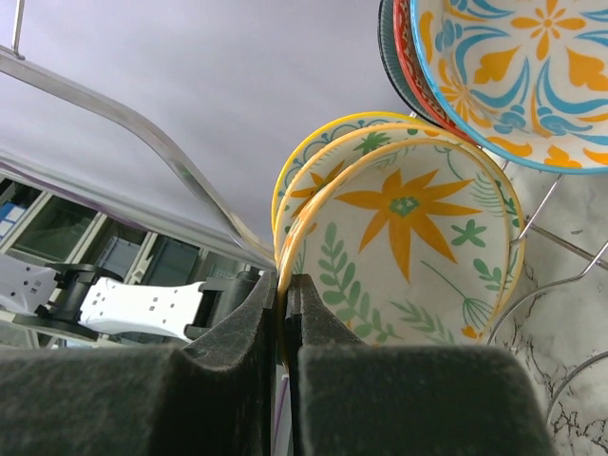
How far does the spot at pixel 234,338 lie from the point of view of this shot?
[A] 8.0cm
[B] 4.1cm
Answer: A
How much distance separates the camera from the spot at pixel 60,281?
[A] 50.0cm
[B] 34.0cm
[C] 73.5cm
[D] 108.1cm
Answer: A
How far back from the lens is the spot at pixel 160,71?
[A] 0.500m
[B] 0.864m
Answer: A
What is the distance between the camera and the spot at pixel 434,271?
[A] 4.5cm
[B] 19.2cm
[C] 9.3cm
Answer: B
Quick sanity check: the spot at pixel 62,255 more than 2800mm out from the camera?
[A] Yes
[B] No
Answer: B
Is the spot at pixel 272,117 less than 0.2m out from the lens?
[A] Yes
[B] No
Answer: B
